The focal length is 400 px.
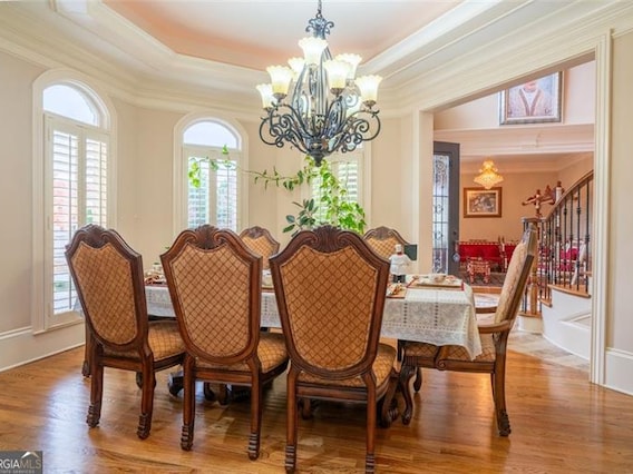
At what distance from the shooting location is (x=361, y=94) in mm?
2877

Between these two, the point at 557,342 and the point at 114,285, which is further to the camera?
the point at 557,342

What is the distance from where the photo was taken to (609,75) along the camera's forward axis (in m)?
2.77

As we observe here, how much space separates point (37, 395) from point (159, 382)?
2.42 feet

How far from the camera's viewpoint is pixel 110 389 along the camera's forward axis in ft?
9.13

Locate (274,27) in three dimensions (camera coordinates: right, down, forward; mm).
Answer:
(-403, -2043, 3926)

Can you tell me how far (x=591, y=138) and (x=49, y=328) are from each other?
8.19 meters

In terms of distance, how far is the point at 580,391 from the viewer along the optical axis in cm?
271

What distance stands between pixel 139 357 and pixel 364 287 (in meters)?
1.29

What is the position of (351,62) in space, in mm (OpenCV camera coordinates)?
(243, -1199, 2759)

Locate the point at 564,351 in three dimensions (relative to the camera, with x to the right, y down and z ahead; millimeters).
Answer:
(2269, 1045, 3603)

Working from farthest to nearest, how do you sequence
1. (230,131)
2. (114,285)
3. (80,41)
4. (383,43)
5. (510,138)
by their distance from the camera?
(510,138)
(230,131)
(383,43)
(80,41)
(114,285)

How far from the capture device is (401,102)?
4738 millimetres

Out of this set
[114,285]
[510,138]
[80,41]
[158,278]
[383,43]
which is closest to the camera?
[114,285]

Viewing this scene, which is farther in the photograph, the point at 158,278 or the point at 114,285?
the point at 158,278

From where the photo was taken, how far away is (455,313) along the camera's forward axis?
200 cm

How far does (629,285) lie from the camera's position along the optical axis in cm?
269

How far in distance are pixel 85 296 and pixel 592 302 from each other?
3342 mm

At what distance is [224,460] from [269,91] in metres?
2.34

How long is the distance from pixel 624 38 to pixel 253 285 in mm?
3022

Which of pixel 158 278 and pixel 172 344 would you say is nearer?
pixel 172 344

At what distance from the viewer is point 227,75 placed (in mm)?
4473

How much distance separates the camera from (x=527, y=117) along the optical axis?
6.64 meters
